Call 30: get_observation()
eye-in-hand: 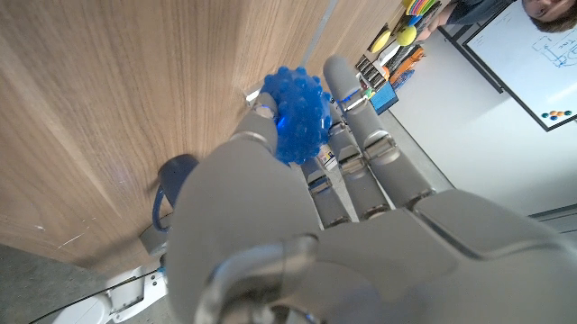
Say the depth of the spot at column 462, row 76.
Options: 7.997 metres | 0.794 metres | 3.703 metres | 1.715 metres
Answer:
1.715 metres
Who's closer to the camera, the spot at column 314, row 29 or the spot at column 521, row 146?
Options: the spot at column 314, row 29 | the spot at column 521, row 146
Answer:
the spot at column 314, row 29
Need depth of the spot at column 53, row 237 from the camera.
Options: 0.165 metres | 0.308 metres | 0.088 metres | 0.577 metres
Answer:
0.308 metres
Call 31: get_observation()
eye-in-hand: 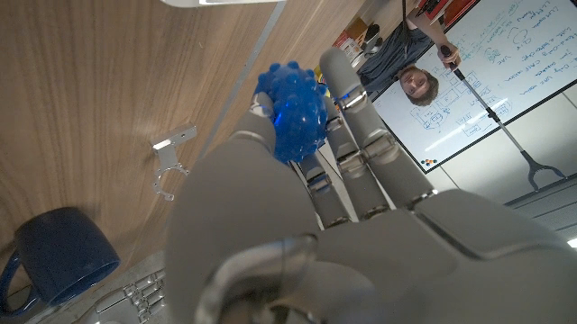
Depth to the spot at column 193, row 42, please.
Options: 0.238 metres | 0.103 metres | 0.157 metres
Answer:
0.238 metres
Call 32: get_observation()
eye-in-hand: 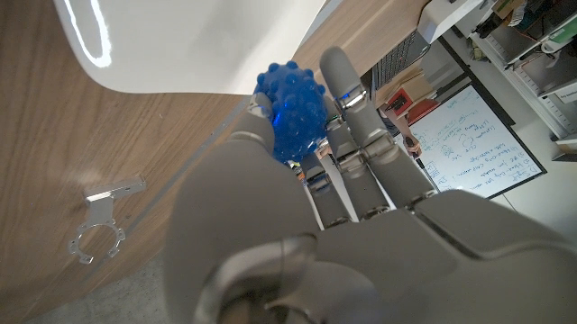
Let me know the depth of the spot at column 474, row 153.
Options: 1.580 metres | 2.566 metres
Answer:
1.580 metres
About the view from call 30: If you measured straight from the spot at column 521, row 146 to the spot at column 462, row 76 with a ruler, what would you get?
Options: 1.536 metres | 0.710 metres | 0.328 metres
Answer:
0.710 metres
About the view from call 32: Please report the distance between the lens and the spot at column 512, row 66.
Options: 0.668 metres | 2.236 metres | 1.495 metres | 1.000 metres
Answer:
1.495 metres
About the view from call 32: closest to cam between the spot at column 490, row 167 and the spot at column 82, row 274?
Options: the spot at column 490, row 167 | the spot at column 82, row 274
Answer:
the spot at column 82, row 274
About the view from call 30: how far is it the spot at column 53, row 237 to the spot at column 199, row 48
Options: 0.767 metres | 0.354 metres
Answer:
0.354 metres
